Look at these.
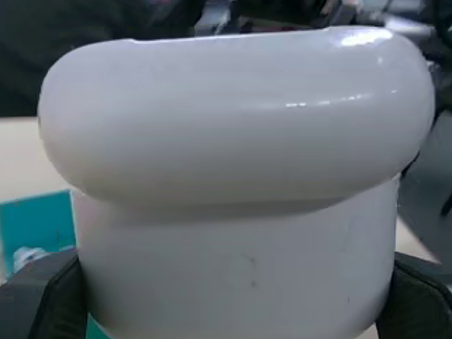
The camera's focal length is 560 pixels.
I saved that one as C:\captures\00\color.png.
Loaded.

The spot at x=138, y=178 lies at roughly 7.5cm from the camera.
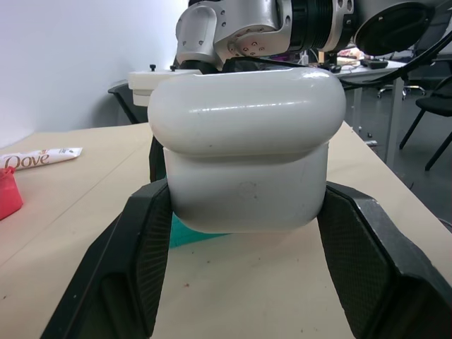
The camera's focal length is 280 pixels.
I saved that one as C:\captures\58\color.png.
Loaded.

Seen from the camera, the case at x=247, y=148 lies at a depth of 7.6cm.
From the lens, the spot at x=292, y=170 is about 8.1cm away.
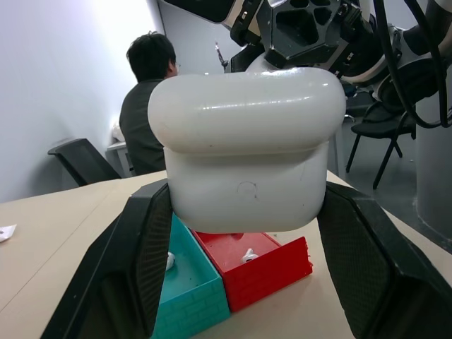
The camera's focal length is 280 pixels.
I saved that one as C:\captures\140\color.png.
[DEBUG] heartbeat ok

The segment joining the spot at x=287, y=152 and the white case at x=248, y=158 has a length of 1.1cm.
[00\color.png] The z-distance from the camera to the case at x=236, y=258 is 8.2cm.
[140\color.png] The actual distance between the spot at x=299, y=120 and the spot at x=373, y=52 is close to 19.6cm.
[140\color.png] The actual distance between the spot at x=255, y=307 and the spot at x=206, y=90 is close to 22.3cm.
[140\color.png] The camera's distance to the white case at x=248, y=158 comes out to 8.2cm.
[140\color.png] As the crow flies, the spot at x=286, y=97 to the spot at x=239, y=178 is 2.7cm.
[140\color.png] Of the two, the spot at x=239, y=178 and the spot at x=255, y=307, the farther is the spot at x=255, y=307.
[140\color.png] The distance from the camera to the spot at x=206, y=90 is 7.6cm.
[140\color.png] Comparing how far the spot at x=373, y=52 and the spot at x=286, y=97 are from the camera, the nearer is the spot at x=286, y=97.
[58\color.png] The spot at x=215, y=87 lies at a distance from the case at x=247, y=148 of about 1.9cm.
